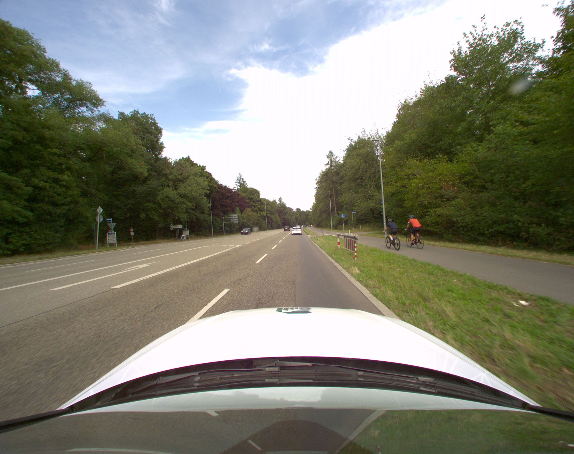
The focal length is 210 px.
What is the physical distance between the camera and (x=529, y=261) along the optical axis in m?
6.43

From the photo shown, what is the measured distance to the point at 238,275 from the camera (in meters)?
7.06

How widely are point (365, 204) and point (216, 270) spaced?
29360mm

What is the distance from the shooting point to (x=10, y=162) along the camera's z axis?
1604cm

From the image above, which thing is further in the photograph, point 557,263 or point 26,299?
point 557,263

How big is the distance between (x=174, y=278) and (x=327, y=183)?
5267 cm

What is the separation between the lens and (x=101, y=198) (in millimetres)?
32389

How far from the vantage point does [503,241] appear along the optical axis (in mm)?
9289

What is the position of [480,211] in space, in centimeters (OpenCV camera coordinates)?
(832, -60, 942)

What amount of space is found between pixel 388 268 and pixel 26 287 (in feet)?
37.5

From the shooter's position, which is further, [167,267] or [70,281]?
[167,267]

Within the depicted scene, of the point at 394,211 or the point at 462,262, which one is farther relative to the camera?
the point at 394,211

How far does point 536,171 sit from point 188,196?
3679cm

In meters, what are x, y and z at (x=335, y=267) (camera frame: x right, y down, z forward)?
(1.67, 1.52, 8.06)

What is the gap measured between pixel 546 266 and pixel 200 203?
39823mm

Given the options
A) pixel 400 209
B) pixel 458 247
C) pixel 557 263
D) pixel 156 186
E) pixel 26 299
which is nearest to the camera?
pixel 26 299

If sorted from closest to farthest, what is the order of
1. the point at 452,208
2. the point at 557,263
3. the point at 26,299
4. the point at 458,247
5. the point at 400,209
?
the point at 26,299 → the point at 557,263 → the point at 458,247 → the point at 452,208 → the point at 400,209

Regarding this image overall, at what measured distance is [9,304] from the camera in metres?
4.80

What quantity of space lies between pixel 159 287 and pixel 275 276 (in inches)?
130

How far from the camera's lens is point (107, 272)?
8400 mm

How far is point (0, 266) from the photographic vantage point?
11009 millimetres

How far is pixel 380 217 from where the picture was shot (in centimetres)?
3690

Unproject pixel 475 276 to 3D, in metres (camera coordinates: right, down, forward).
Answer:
(4.73, 1.29, 5.50)
